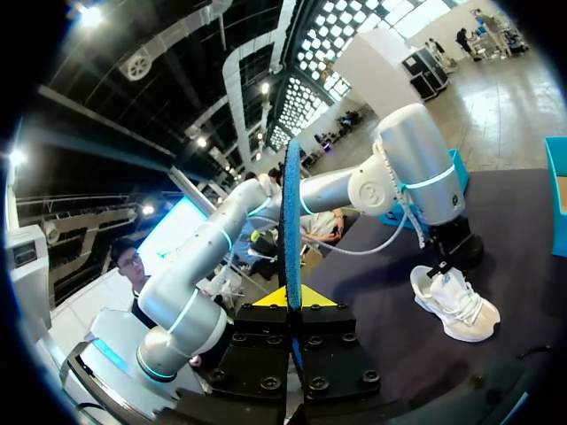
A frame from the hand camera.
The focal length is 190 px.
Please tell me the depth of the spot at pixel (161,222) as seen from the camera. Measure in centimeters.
148.9 cm
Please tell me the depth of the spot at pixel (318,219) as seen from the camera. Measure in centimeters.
166.1 cm
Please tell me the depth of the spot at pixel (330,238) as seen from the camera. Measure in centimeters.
153.7 cm
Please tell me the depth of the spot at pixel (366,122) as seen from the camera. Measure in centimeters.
623.0 cm
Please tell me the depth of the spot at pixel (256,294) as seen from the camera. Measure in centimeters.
353.5 cm
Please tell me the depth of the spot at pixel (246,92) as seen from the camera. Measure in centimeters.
550.5 cm
